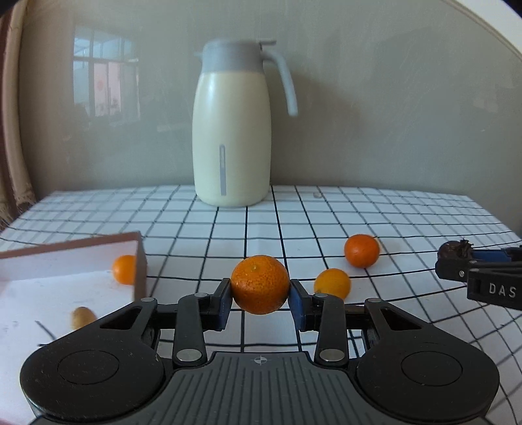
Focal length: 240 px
Question: What's the orange at (260, 280)'s width?
A) 0.107m
B) 0.189m
C) 0.060m
D) 0.034m
Answer: D

